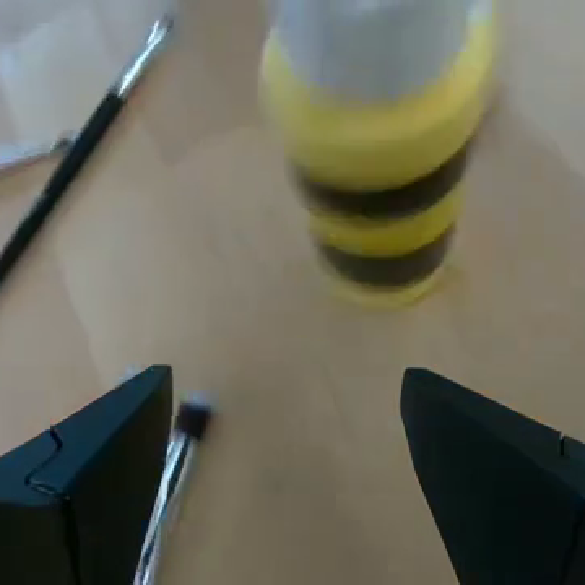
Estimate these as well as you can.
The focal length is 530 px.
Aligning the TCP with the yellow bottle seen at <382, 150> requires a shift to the right.
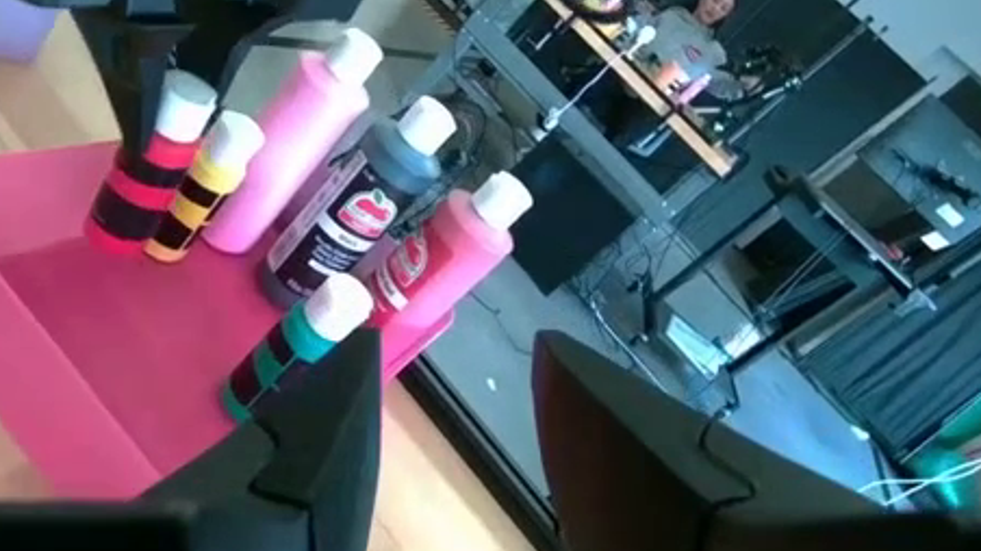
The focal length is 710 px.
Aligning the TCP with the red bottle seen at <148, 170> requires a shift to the left.
